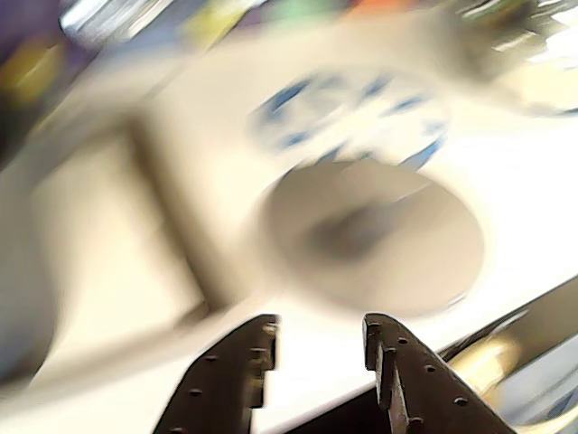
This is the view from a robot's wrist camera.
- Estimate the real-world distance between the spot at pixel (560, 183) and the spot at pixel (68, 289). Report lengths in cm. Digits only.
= 23.8
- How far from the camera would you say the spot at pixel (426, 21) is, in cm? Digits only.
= 43.8
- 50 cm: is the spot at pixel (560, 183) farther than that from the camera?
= no
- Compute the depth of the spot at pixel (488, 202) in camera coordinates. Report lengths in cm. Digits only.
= 27.8
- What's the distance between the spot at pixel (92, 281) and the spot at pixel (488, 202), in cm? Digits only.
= 18.3
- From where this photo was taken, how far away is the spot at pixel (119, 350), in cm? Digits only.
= 22.5
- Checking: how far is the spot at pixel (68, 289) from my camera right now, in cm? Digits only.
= 24.5
